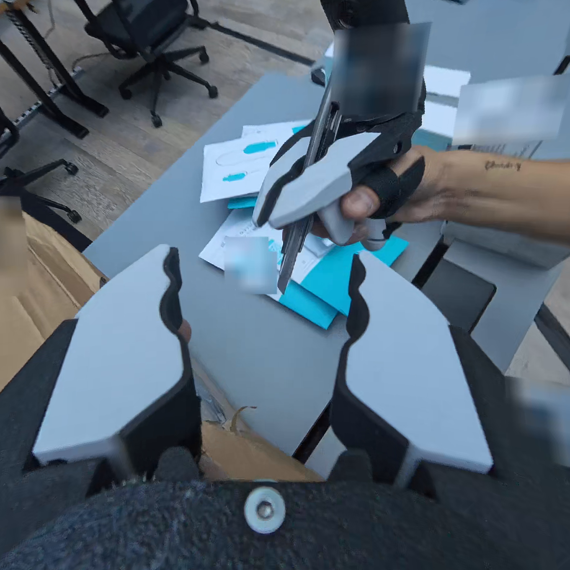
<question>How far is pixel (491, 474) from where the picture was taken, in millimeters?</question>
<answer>Close to 61 millimeters.</answer>
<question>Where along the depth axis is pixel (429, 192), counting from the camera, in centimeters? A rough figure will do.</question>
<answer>About 28 centimeters from the camera.</answer>
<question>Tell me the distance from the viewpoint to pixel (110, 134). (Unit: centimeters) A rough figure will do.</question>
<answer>Its depth is about 214 centimeters.</answer>
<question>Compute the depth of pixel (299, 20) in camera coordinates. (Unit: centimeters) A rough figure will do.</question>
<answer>Depth: 237 centimeters.</answer>
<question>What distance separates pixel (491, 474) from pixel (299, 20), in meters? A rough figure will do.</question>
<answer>My estimate is 3.00 meters.</answer>
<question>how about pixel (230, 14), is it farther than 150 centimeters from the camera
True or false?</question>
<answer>true</answer>
